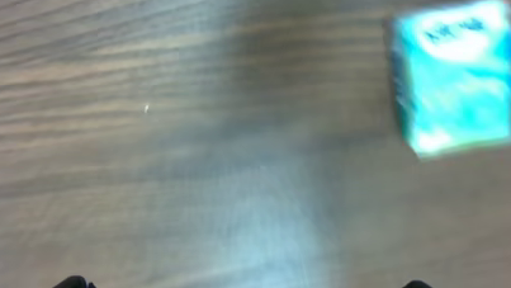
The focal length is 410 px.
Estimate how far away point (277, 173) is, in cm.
26.2
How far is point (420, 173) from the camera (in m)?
0.26
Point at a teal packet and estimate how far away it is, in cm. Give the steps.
Pixel: (453, 38)
Opposite edges: (446, 7), (469, 146)
Size in pixels = sqrt((469 - 446)^2 + (146 - 7)^2) = 141 px
Real size: about 7.5 cm
Depth = focal length * real size / size in pixels = 410 * 7.5 / 141 = 21.8 cm
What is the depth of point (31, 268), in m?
0.30
